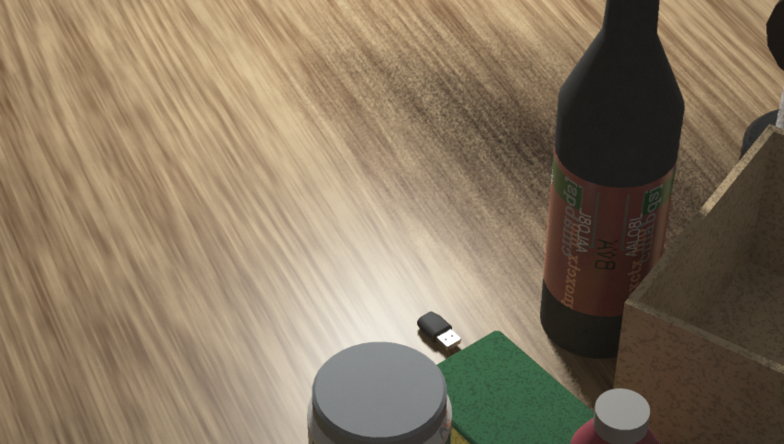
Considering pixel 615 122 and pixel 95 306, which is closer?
pixel 615 122

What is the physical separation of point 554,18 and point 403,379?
54.6 centimetres

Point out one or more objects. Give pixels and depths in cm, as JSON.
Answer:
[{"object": "plug", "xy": [438, 330], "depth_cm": 110.8}]

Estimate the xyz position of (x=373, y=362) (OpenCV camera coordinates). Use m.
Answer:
(-0.011, 0.079, 0.936)

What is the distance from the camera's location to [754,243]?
1156 mm

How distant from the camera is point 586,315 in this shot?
1.080 m

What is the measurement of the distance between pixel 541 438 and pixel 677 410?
83 millimetres

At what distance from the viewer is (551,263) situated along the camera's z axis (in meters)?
1.078

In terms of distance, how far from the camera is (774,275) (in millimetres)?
1158

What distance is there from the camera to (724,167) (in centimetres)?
124.8

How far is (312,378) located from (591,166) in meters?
0.237

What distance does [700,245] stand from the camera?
1045 millimetres

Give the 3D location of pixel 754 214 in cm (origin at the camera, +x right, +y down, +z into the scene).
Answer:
(24.6, -0.5, 113.3)

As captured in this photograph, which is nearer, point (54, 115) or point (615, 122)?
point (615, 122)

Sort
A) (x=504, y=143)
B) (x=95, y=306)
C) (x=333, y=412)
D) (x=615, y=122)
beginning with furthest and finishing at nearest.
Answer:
(x=504, y=143)
(x=95, y=306)
(x=615, y=122)
(x=333, y=412)

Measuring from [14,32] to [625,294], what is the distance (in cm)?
59.0

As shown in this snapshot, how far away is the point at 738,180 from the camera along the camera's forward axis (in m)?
1.062

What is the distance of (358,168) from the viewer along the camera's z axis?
1247 mm
